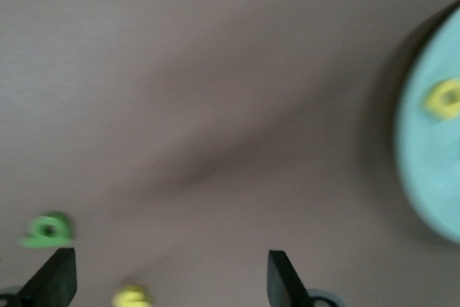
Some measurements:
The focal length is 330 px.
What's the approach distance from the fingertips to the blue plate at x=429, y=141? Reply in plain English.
2.9 in in the pointing direction.
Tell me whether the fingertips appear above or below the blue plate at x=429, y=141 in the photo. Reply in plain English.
In the photo, the fingertips are below the blue plate at x=429, y=141.
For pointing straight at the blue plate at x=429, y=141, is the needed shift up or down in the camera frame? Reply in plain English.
Up, in the camera frame.
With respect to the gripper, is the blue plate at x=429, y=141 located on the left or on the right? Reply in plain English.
Hmm, right.
